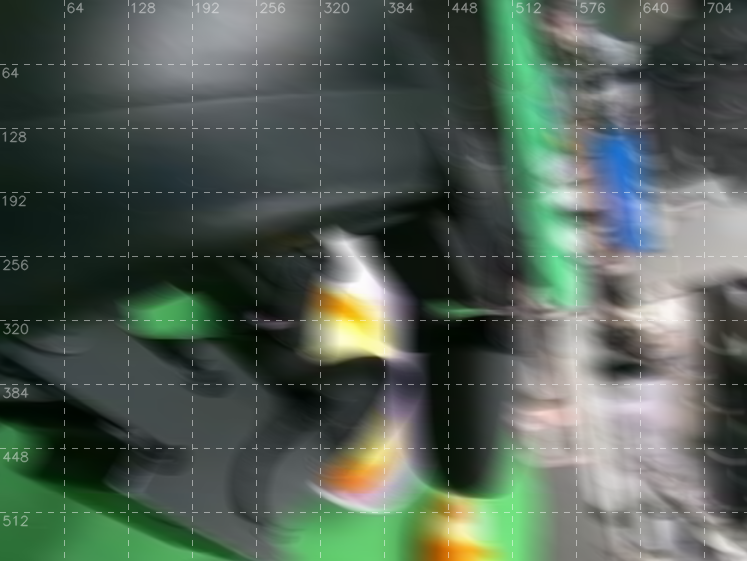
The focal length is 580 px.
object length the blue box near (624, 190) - 0.258 m
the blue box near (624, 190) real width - 0.070 m
